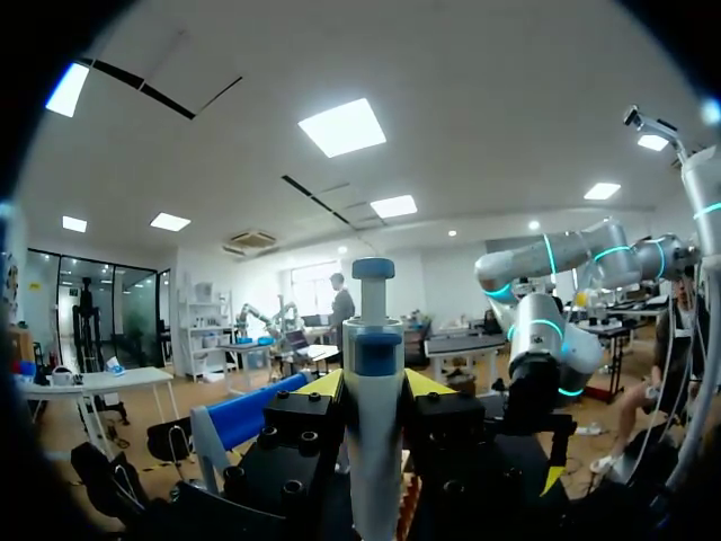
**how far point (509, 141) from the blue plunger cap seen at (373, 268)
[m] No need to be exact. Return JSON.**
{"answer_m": 2.7}

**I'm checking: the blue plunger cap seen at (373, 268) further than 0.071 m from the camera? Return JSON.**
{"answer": true}

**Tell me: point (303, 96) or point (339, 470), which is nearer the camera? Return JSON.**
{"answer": "point (339, 470)"}

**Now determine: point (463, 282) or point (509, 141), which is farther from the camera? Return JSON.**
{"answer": "point (463, 282)"}

